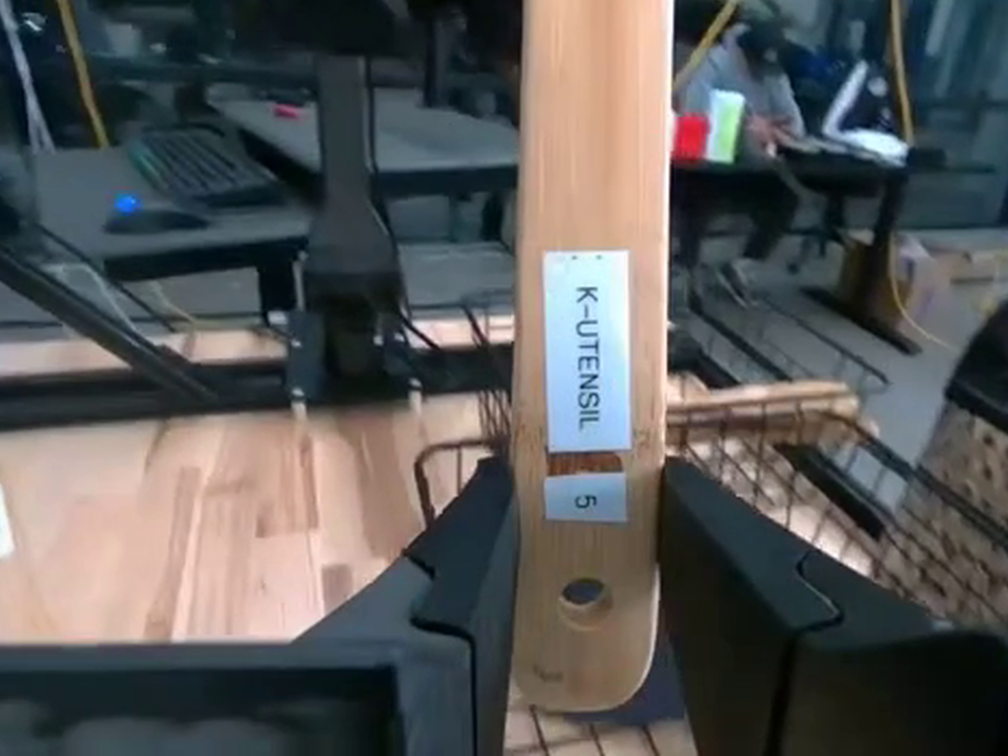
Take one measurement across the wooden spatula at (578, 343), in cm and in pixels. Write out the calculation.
Real size ≈ 2.1 cm
Opposite edges: (517, 341), (665, 346)
Size in pixels = √((665 - 517)² + (346 - 341)²) = 148 px
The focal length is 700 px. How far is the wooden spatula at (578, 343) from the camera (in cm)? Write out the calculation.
Distance from the camera = focal length · real size / size in pixels = 700 · 2.1 / 148 = 9.9 cm
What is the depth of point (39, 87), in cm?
296.4
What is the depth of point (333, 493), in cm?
55.0
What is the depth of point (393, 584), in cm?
6.6
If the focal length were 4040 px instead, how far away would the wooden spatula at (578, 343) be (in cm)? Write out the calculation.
Distance from the camera = focal length · real size / size in pixels = 4040 · 2.1 / 148 = 57.3 cm
